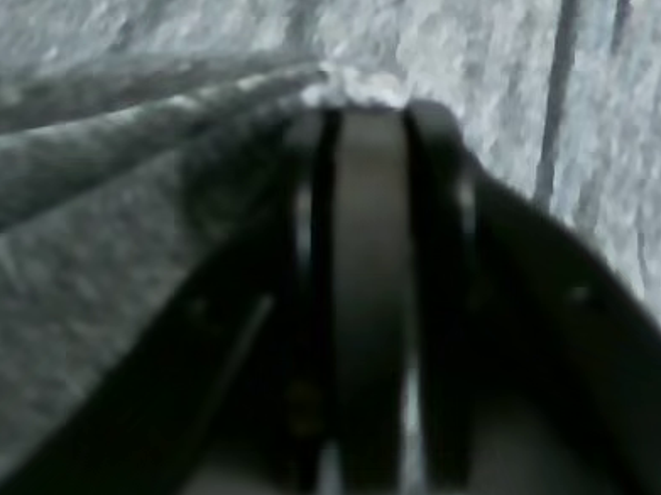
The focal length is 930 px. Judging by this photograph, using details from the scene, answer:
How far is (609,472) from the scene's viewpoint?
63 mm

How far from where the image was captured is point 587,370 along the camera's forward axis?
0.072 m

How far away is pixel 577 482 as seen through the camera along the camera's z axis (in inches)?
2.75

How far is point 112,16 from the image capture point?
8.54 inches

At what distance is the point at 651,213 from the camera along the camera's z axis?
0.783 feet

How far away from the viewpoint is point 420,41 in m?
0.234

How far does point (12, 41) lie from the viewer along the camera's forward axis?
21.1 cm

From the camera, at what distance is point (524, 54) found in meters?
0.242
